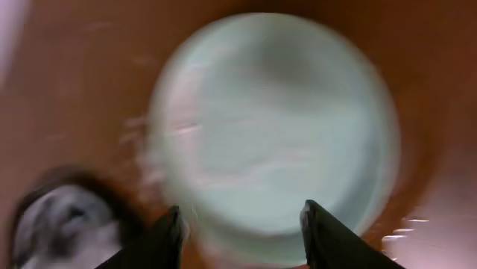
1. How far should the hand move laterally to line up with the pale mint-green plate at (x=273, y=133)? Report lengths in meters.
Right: 0.032 meters.
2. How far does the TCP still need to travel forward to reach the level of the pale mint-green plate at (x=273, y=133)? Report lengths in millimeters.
Approximately 118 millimeters.
